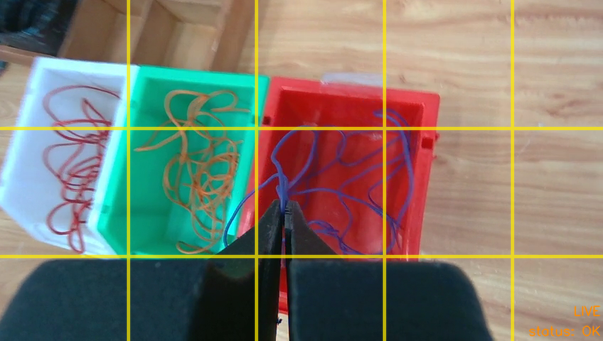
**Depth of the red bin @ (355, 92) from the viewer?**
approximately 21.2 cm

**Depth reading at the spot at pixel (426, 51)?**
approximately 28.2 cm

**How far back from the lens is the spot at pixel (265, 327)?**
approximately 6.5 cm

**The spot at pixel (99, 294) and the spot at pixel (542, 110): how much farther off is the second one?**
approximately 22.0 cm

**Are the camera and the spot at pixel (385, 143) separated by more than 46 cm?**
no

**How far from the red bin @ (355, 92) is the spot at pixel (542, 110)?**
approximately 16.9 cm

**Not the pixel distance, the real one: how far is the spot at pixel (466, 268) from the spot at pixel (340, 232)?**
approximately 10.6 cm

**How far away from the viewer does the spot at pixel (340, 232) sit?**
approximately 27.4 cm

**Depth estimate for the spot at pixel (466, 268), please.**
approximately 24.8 cm

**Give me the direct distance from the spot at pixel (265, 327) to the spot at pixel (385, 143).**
approximately 23.4 cm

